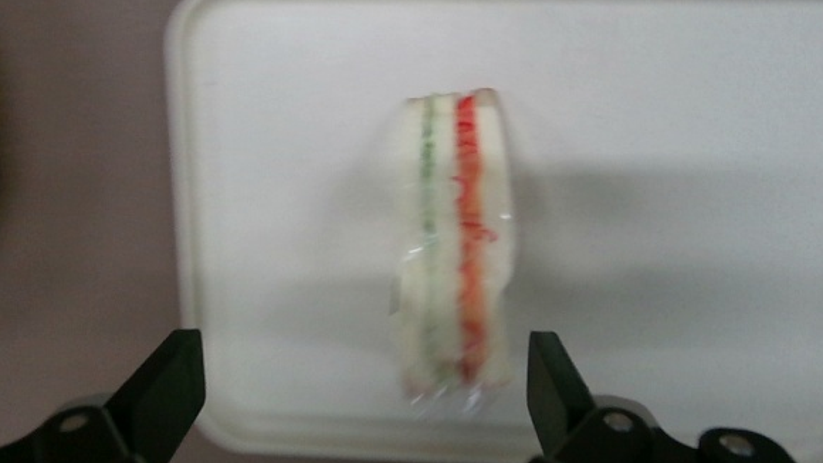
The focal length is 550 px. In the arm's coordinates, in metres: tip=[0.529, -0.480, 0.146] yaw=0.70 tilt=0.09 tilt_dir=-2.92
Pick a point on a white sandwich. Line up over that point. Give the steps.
White sandwich: at (453, 247)
Spot straight below the gripper: (400, 245)
Offset right in the picture ≈ 0.025 m
Offset up in the picture ≈ 0.001 m
Picture right, in the arm's axes = (cos(yaw), sin(yaw)) = (cos(0.70), sin(0.70)) = (0.765, 0.644)
Picture up, in the arm's axes = (-sin(yaw), cos(yaw)) = (-0.644, 0.765)
Move = offset right × picture right + offset up × picture up = 0.025 × (0.765, 0.644) + 0.001 × (-0.644, 0.765) = (0.018, 0.017) m
Goal = tip + move = (0.529, -0.480) + (0.018, 0.017) = (0.547, -0.463) m
Length of the move = √(0.018² + 0.017²) = 0.025 m
Lined up to begin with (within 0.02 m)? 0.025 ≥ 0.02, so no
